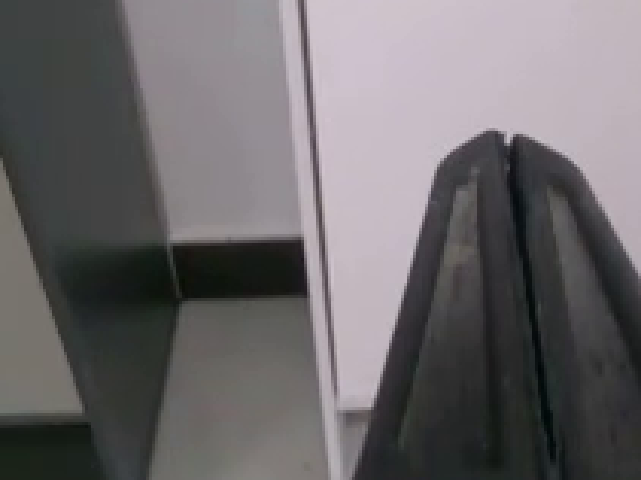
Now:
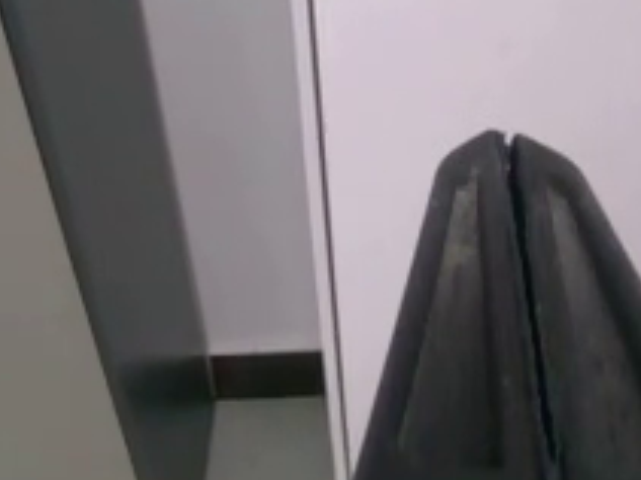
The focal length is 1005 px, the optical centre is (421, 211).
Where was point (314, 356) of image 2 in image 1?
[294, 246]
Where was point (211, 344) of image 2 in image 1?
[172, 230]
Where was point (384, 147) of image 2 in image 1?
out of view
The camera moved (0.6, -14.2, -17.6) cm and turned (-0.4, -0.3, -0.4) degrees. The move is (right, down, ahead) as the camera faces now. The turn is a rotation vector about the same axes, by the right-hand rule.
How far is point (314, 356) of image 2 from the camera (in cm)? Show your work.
In image 1: (294, 246)
Lens distortion: small
With the camera's turn undone = (294, 246) rotated by (0.4, 0.3, 0.4) degrees = (299, 238)
Shift in y = 238 - 356 = -118 px
Pixels from centre = 238 - 211 = 27 px
Depth = (focal length * move down - pixels from centre * move ahead) / shift = (1005 * (-14.2) - 27 * (-17.6)) / (-118) = (-14271 - (-475.2)) / (-118) = -13795.8 / (-118) = 116.9 cm
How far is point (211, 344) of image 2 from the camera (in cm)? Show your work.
In image 1: (172, 230)
Lens distortion: small
With the camera's turn undone = (172, 230) rotated by (0.4, 0.3, 0.4) degrees = (178, 221)
Shift in y = 221 - 344 = -123 px
Pixels from centre = 221 - 211 = 10 px
Depth = (focal length * move down - pixels from centre * move ahead) / shift = (1005 * (-14.2) - 10 * (-17.6)) / (-123) = (-14271 - (-176)) / (-123) = -14095 / (-123) = 114.6 cm
